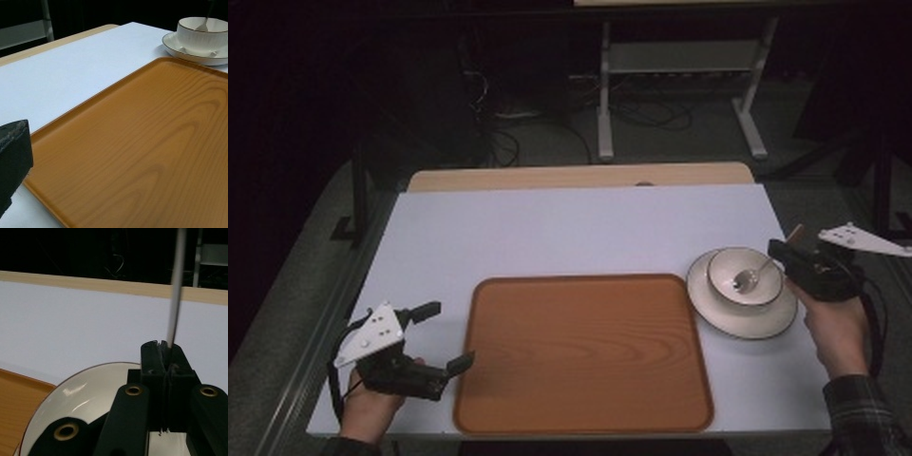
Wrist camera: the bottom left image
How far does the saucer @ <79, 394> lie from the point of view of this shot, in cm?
The saucer @ <79, 394> sits about 17.6cm away.
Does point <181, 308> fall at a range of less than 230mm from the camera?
Nope.
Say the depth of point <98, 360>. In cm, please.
The camera is 29.0cm from point <98, 360>.
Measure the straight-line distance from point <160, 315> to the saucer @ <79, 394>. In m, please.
The distance is about 0.217m.
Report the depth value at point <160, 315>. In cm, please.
It's 34.3cm away.
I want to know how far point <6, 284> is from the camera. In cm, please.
Estimated at 54.6cm.
